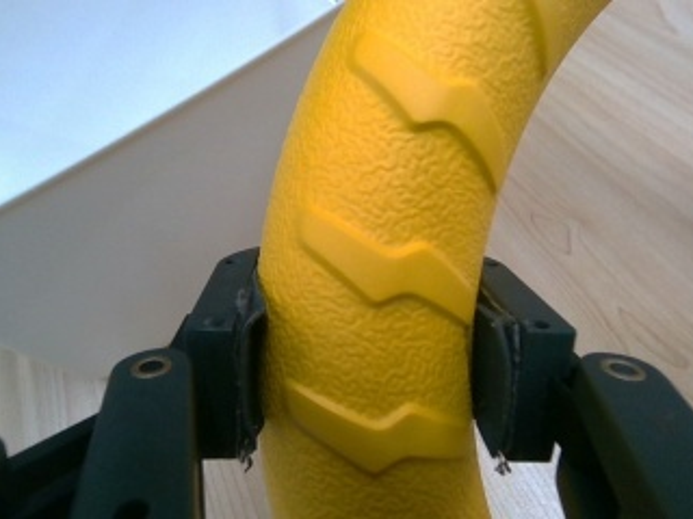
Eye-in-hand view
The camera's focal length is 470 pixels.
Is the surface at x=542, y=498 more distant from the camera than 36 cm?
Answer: No
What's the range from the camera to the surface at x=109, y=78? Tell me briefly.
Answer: It's roughly 31.2 cm from the lens.
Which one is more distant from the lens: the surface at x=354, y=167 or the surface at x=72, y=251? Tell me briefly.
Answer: It's the surface at x=72, y=251.
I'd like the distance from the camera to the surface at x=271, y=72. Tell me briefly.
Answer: That's 17.1 cm.
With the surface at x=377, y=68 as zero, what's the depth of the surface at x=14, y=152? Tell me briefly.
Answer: The gap is 22.5 cm.
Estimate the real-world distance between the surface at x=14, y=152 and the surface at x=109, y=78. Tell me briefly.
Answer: Roughly 7.9 cm in a straight line.
